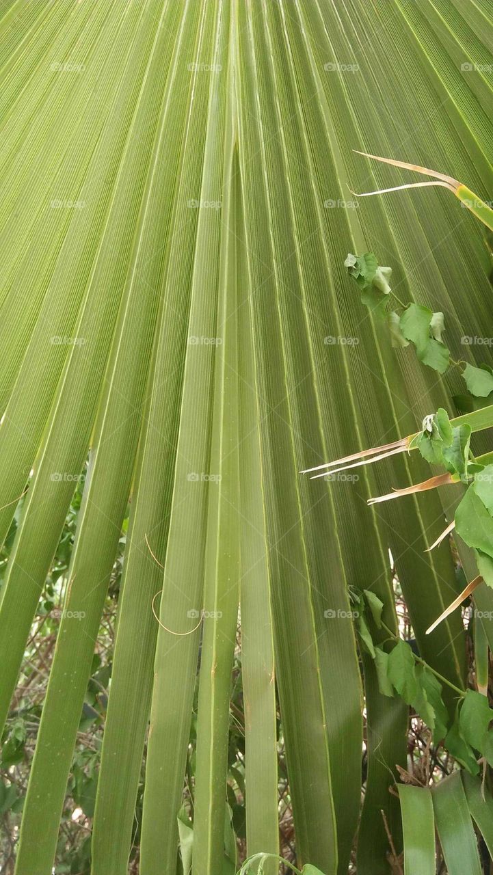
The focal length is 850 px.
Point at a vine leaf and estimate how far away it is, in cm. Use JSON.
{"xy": [426, 335], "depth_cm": 61.1}
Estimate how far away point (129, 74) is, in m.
0.65
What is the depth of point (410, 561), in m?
0.66
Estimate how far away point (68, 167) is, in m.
0.64
